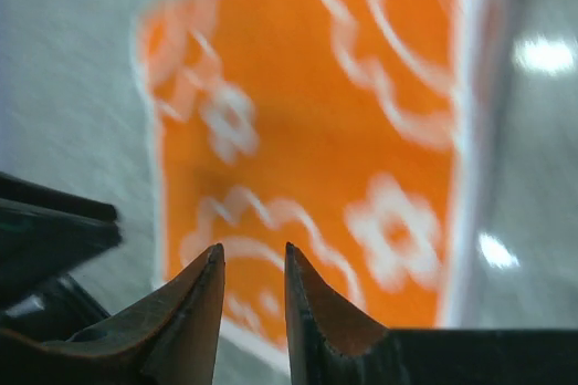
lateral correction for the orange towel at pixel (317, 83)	right
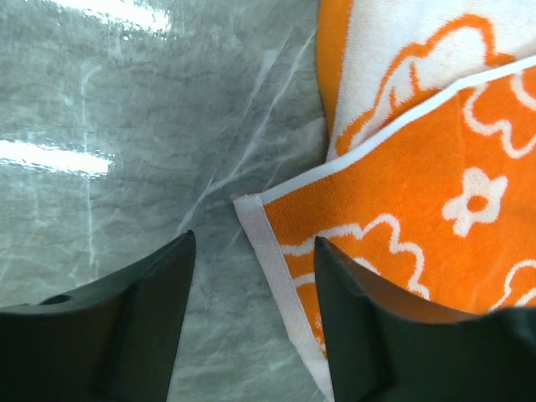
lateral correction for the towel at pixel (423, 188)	right
